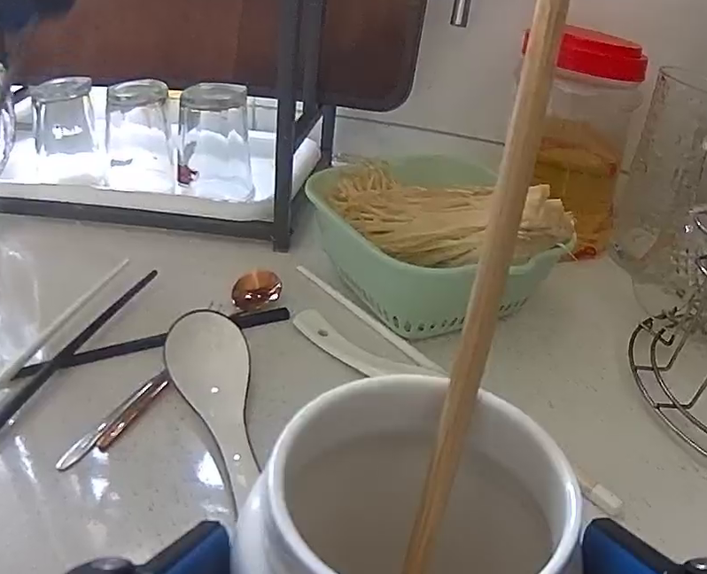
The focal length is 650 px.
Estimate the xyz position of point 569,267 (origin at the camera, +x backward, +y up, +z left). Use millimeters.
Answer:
(-470, 17, -159)

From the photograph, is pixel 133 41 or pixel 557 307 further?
pixel 133 41

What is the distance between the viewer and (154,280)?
0.409m

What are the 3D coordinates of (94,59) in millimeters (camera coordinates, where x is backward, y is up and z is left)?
(-494, 192, 214)

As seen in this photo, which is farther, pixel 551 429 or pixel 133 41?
pixel 133 41

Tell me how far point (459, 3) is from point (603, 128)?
13.6 centimetres

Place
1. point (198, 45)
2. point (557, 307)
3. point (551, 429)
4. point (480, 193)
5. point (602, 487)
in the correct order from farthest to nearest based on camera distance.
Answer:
1. point (198, 45)
2. point (557, 307)
3. point (480, 193)
4. point (551, 429)
5. point (602, 487)

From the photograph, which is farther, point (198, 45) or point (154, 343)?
point (198, 45)

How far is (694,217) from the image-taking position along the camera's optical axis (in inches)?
13.90

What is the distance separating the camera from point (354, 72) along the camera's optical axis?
18.26 inches

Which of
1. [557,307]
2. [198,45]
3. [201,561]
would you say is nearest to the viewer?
[201,561]

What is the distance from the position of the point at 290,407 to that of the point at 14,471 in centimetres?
14.0

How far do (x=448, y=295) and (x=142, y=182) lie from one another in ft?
0.909

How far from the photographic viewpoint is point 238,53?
0.477 meters

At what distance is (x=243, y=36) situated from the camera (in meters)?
0.472

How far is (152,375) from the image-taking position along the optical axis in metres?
0.335

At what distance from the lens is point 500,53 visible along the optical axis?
1.662ft

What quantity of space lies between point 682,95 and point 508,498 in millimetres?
411

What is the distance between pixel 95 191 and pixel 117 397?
21.3 cm

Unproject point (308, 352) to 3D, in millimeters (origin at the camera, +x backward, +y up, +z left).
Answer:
(-360, -36, 25)

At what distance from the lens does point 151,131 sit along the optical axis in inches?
19.10

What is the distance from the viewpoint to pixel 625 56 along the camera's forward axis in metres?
0.410

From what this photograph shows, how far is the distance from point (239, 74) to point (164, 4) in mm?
87
